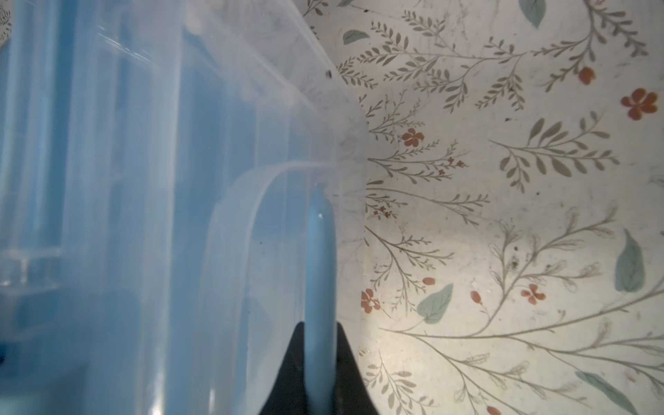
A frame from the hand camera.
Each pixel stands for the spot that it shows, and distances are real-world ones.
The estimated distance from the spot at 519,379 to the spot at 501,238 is 8.7 centimeters.
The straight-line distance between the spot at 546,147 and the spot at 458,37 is 9.6 centimeters.
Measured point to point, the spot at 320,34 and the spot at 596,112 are 20.7 centimeters apart.
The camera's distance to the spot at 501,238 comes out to 16.0 centimeters.
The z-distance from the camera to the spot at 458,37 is 17.4 centimeters.
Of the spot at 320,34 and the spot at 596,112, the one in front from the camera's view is the spot at 596,112.
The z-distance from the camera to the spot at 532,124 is 15.7 centimeters.
